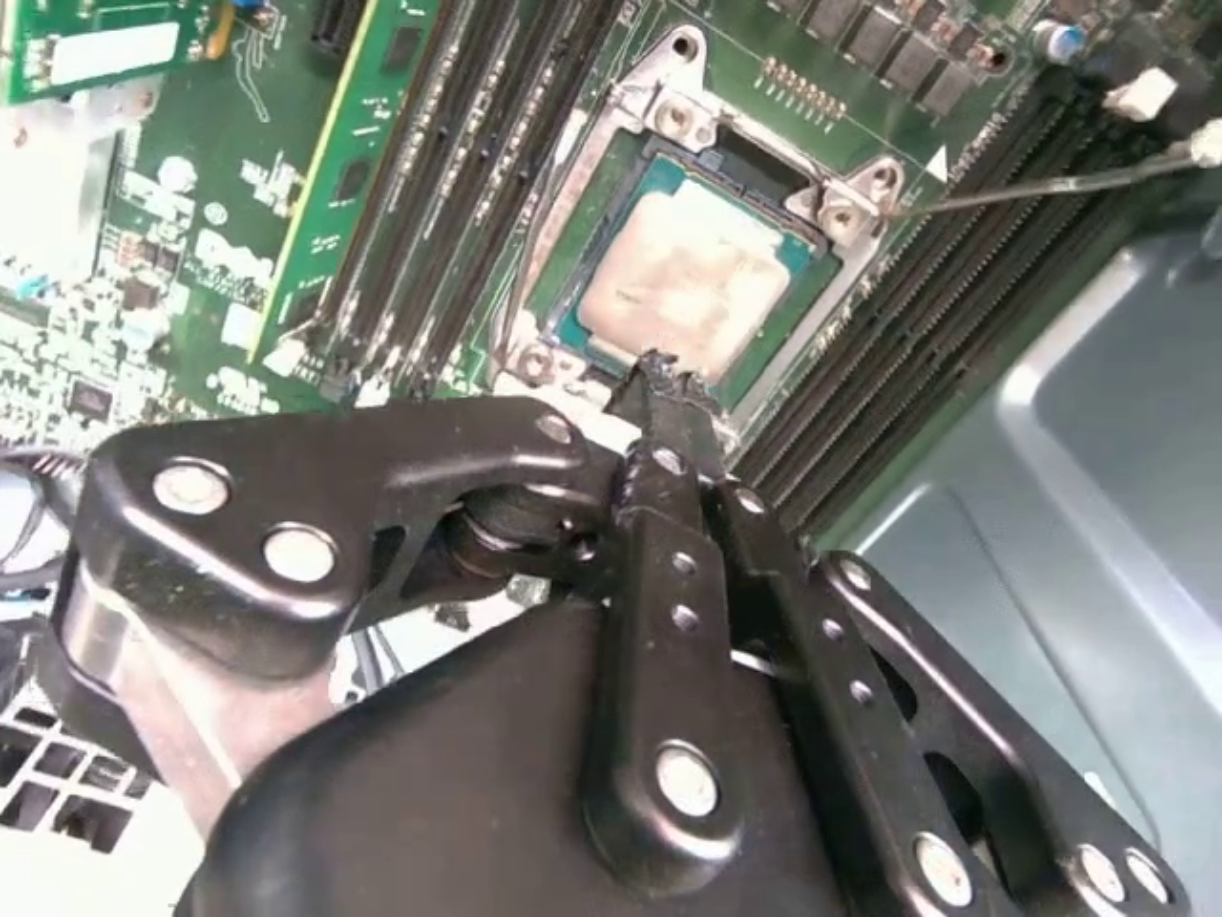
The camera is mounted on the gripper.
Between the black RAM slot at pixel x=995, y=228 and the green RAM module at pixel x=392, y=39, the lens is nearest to the green RAM module.
